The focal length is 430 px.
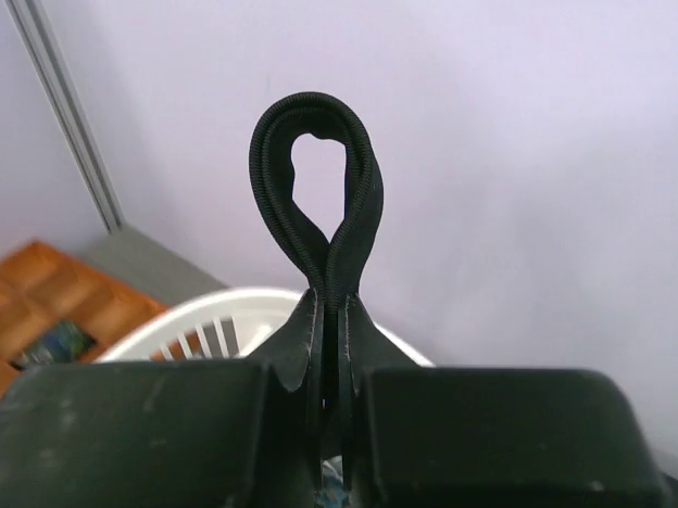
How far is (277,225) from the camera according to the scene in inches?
4.93

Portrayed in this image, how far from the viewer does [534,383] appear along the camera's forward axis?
34 mm

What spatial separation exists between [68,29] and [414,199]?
500mm

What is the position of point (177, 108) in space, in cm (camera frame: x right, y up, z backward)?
(-19.6, 17.8, -51.4)

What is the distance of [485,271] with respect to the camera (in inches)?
15.91

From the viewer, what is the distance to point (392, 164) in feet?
1.28

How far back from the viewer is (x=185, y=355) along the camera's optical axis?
20.36 inches

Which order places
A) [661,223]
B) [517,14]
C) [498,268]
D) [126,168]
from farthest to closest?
[126,168] > [498,268] > [661,223] > [517,14]

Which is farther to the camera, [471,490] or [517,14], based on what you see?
[517,14]

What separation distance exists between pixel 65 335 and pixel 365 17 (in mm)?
525

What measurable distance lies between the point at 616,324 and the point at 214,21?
0.46 metres

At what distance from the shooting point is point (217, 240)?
2.164 feet

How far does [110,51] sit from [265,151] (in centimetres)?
52.8

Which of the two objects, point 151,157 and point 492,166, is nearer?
point 492,166

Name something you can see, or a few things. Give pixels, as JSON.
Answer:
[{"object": "black tie", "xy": [338, 263]}]

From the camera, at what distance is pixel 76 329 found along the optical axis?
564 millimetres

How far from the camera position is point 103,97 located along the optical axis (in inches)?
23.19

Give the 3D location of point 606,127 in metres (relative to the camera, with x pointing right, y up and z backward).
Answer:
(0.177, 0.084, -0.277)
